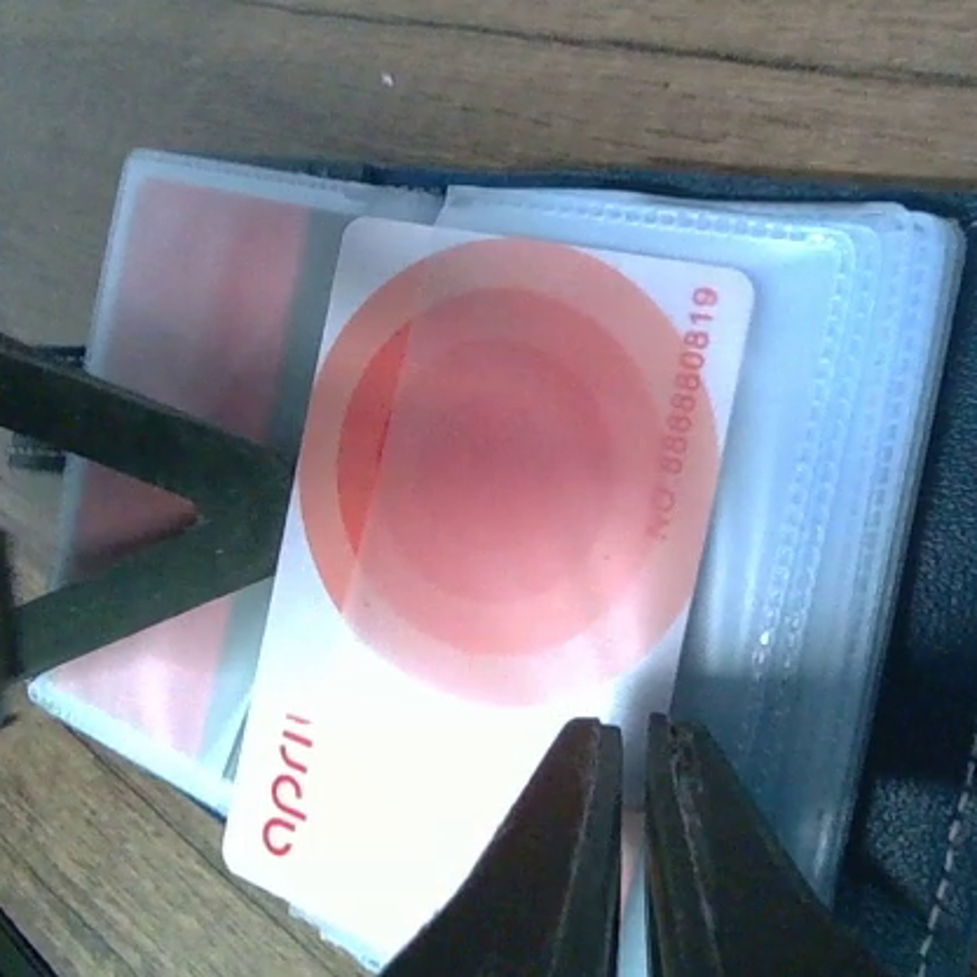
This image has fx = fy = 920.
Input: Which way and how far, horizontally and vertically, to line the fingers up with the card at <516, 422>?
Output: Roughly 13 mm to the left and 31 mm up.
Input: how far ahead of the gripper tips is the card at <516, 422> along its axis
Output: That'd be 21 mm.
